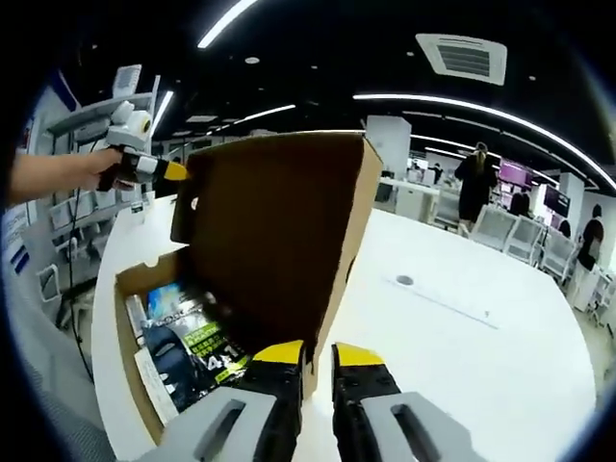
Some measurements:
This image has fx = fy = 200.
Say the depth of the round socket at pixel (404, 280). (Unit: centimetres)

Roughly 42.2 cm from the viewpoint.

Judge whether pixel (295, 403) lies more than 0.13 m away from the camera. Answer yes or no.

No.

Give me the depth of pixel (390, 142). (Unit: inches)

It's about 188.6 in away.

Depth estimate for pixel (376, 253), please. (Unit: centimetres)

Roughly 54.1 cm from the viewpoint.

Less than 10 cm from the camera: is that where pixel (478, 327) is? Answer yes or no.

No.

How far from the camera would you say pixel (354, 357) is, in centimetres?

Pixel (354, 357) sits about 8.7 cm away.

